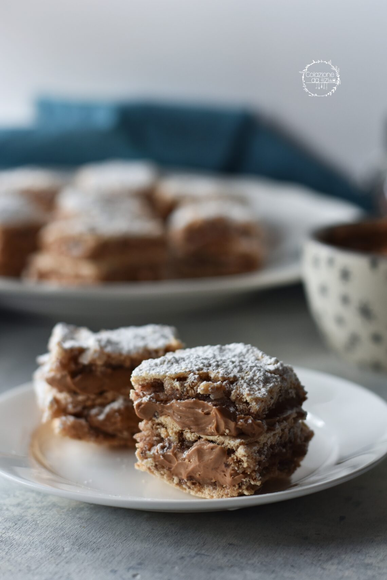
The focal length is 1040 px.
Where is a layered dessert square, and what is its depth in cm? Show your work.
Position in the image: (219, 420)
Opposite edges: (135, 409), (311, 432)
Span in the image = sqrt((311 - 135)**2 + (432 - 409)**2) = 177 px
Physical span ~ 5.5 cm
Distance = focal length * physical span / span in the image = 1040 * 5.5 / 177 = 32.3 cm
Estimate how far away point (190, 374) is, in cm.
31.9
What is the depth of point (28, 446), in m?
0.359
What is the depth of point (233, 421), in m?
0.312
